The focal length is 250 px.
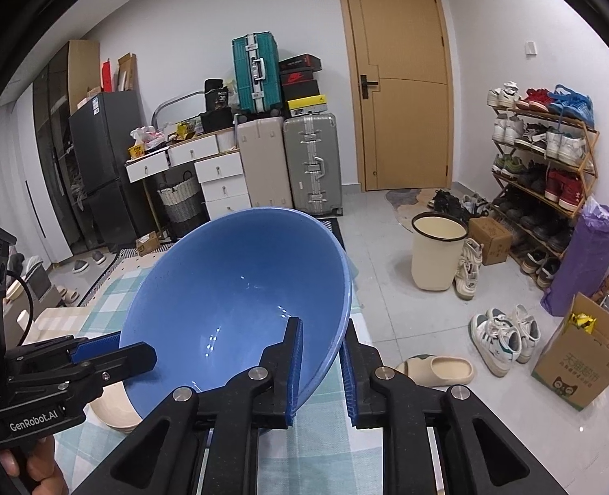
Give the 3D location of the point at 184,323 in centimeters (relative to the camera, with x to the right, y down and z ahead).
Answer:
(-11.7, 7.1, 21.3)

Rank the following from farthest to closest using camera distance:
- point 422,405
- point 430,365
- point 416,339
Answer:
point 416,339, point 430,365, point 422,405

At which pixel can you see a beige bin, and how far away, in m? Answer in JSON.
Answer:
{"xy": [438, 256], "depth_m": 1.041}

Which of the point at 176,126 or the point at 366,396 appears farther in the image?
the point at 176,126

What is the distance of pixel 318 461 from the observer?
23.5 cm

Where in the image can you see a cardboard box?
[584,358]

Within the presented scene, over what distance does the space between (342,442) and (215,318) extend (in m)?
0.237

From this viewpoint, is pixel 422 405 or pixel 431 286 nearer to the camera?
pixel 422 405

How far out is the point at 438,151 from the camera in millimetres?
2310

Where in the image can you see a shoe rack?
(543, 166)

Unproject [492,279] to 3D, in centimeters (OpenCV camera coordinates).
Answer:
(109.8, 17.0, 113.9)

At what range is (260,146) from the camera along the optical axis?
1784 mm

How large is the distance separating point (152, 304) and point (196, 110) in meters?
2.462

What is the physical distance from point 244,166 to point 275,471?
6.363 ft

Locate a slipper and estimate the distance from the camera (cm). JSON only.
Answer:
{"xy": [442, 370], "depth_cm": 74.1}

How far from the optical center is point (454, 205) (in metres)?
1.788

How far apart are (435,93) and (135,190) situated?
315.4 centimetres

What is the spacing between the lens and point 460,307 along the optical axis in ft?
3.377

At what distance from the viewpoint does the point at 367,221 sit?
191.7 centimetres

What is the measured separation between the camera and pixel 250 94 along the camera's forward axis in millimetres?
1636

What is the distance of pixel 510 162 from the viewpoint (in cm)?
117.8
